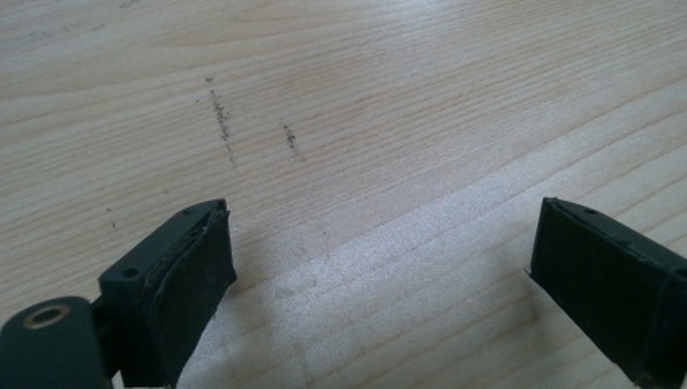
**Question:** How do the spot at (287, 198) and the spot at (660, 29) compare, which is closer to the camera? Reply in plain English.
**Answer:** Of the spot at (287, 198) and the spot at (660, 29), nearest the camera position is the spot at (287, 198).

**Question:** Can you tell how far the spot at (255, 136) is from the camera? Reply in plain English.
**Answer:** From the look of it, the spot at (255, 136) is 12.3 cm from the camera.

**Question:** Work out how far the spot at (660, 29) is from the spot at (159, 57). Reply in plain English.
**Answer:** Between the spot at (660, 29) and the spot at (159, 57), the distance is 19.6 cm.

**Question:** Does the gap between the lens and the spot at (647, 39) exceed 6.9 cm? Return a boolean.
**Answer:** True

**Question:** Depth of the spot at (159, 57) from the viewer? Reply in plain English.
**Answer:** The camera sees the spot at (159, 57) at a depth of 13.8 cm.

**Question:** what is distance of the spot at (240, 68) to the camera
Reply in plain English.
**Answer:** From the viewpoint of this photo, the spot at (240, 68) is 13.5 cm away.

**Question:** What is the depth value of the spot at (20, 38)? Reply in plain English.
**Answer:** The depth of the spot at (20, 38) is 14.4 cm.

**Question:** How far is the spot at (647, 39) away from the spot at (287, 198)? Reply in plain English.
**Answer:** Between the spot at (647, 39) and the spot at (287, 198), the distance is 15.0 cm.

